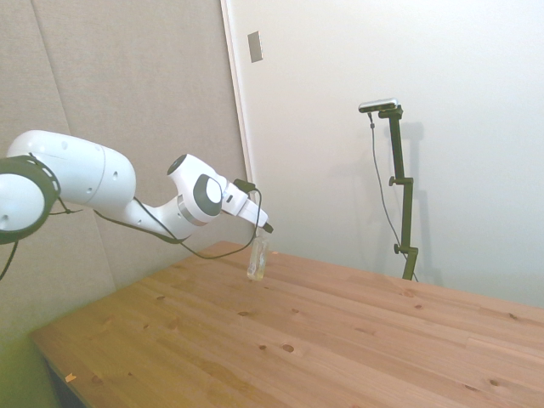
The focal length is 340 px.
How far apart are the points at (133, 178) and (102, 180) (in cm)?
5.6
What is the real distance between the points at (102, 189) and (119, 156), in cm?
6.3
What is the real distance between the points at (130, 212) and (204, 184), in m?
0.163
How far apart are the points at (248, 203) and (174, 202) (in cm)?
17.9
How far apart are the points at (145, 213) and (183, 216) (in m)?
0.078
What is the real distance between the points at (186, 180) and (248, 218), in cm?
17.9
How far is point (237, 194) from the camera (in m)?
0.838
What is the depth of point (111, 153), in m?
0.565
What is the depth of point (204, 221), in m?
0.767
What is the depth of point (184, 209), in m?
0.746
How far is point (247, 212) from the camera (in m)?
0.838
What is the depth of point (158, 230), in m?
0.757
